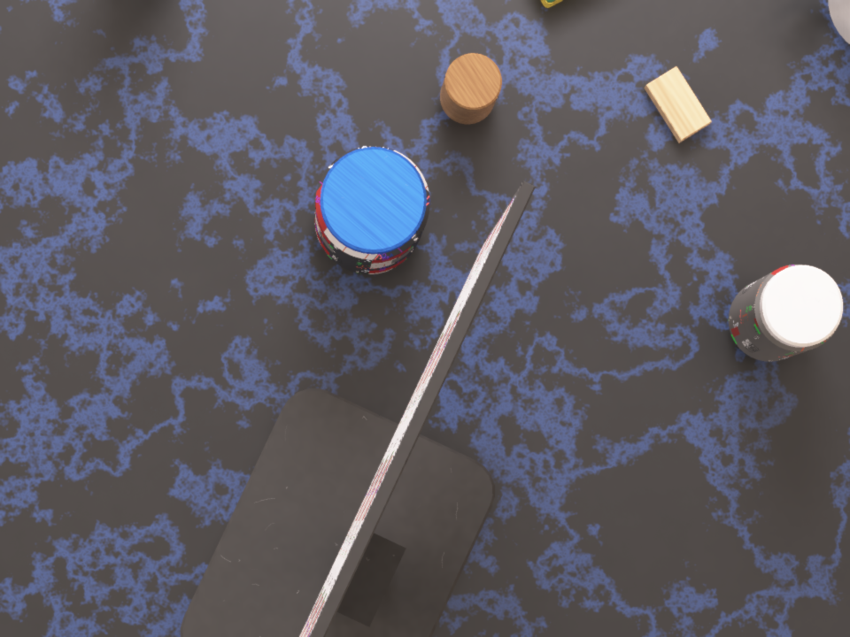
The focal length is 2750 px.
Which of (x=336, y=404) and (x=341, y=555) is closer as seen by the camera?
(x=341, y=555)

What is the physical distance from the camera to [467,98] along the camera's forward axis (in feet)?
6.49

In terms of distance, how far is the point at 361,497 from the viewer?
2016 mm

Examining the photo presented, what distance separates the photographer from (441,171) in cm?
204.7

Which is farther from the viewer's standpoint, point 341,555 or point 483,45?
point 483,45

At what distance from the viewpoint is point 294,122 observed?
2.04m

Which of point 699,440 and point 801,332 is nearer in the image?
point 801,332

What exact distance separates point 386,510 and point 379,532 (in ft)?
0.05

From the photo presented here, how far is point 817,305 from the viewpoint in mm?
1907

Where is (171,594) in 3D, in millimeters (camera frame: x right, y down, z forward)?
(-186, 203, 2015)

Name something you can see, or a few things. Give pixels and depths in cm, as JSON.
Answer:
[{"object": "block", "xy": [677, 104], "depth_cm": 204.3}, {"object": "jar", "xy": [785, 313], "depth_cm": 190.5}]

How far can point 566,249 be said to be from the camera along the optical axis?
6.716 ft

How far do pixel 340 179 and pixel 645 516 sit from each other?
1.160 feet

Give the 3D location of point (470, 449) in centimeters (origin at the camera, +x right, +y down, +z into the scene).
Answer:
(3.4, 9.7, 203.3)

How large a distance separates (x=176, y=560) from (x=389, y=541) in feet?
1.04

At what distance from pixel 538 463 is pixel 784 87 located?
33.7 cm

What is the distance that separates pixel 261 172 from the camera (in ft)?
6.70

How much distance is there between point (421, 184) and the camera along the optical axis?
1.91 m
